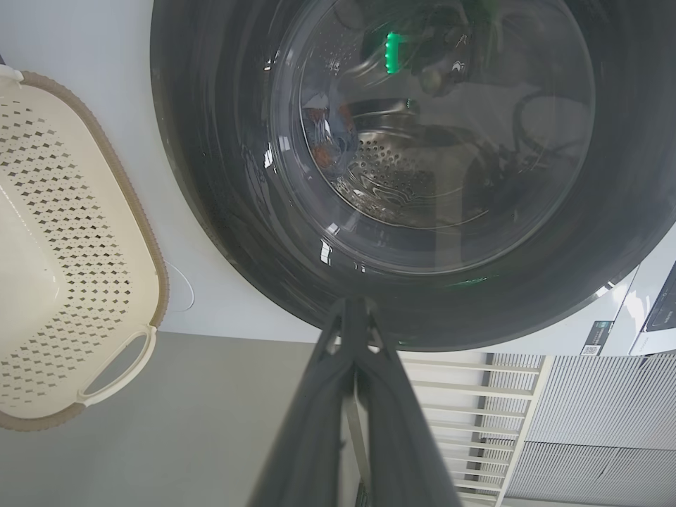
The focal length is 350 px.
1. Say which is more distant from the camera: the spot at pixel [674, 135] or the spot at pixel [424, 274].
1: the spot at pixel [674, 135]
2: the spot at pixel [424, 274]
2
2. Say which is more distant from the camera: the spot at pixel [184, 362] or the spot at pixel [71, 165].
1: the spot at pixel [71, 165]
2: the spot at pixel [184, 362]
2
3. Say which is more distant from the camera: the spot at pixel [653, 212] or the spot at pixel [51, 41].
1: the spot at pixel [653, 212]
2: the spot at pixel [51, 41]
2
